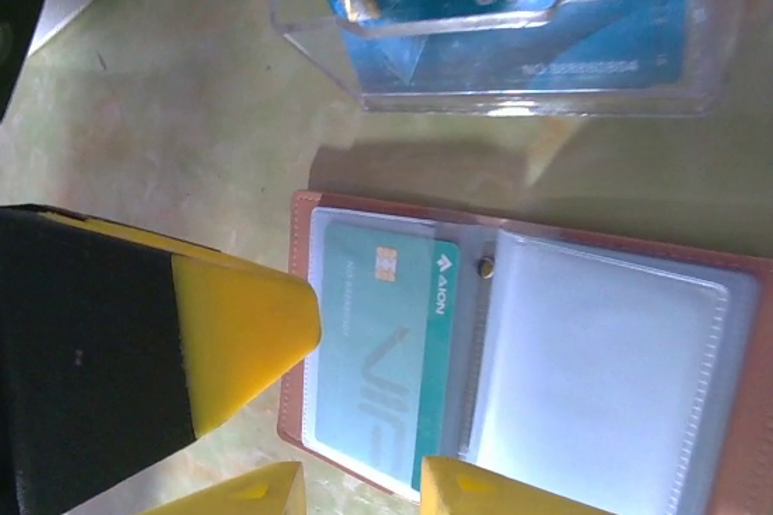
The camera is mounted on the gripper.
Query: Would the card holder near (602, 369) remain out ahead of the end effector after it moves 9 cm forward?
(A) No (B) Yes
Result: (A) No
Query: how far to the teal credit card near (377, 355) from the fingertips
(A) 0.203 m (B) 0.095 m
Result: (B) 0.095 m
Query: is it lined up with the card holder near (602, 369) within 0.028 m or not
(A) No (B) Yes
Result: (A) No
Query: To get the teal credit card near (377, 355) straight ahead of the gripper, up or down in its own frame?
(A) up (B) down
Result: (B) down
